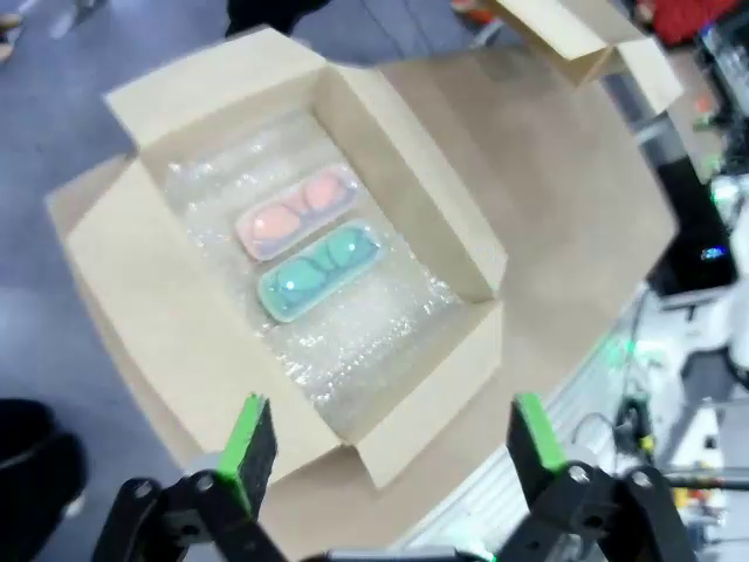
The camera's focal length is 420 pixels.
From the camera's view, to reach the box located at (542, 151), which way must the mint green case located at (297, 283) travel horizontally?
Right.

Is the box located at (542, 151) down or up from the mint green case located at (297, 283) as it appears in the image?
Up.

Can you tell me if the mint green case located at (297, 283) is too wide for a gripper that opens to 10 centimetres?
No.

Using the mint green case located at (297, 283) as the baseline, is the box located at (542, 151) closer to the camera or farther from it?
Farther.

